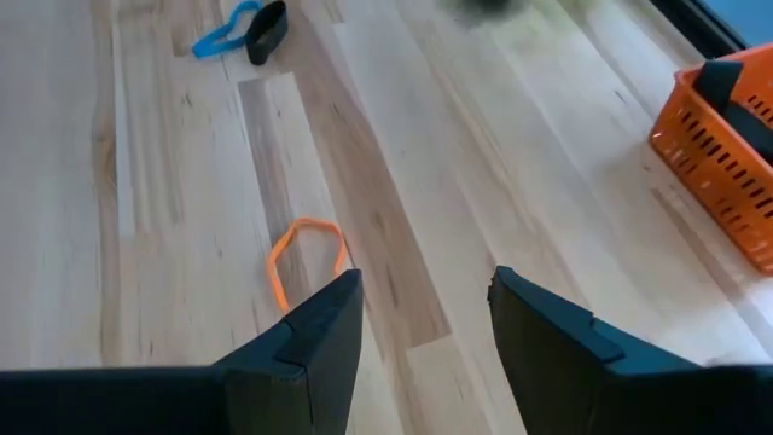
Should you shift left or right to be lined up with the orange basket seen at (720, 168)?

Going by the photo, right.

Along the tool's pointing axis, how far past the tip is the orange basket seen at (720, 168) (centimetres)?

15.4 cm more.

